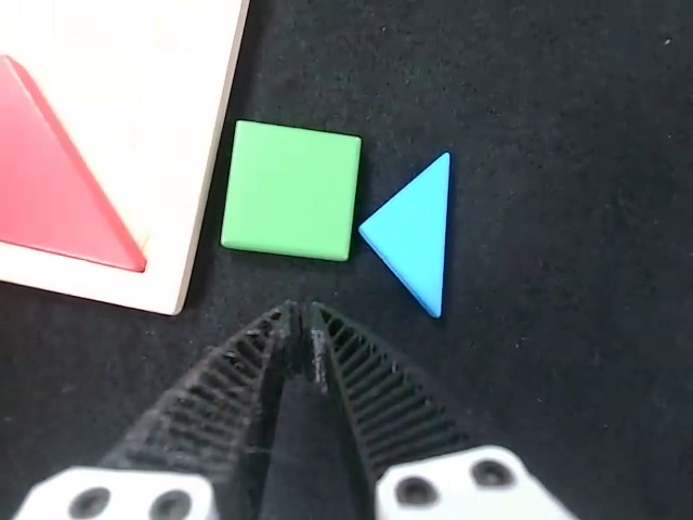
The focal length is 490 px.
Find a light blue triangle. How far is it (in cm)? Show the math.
Location: (417, 233)
Edges: (358, 229), (445, 235)
Size in the image = √((445 - 358)² + (235 - 229)²) = 87 px
Actual size ≈ 2.6 cm
Depth = focal length · actual size / size in the image = 490 · 2.6 / 87 = 14.6 cm
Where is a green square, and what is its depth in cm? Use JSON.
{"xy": [290, 190], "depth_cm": 14.2}
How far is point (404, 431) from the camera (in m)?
0.088
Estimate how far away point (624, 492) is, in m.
0.153
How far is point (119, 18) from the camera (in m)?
0.149
